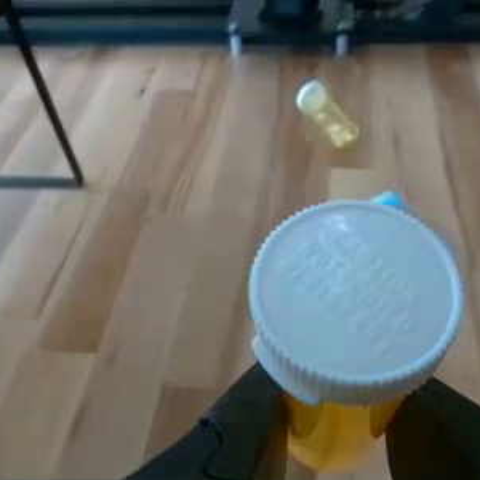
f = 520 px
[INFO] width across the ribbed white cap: 2.6 centimeters
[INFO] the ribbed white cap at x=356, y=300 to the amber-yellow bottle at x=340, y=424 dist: 2.7 centimeters
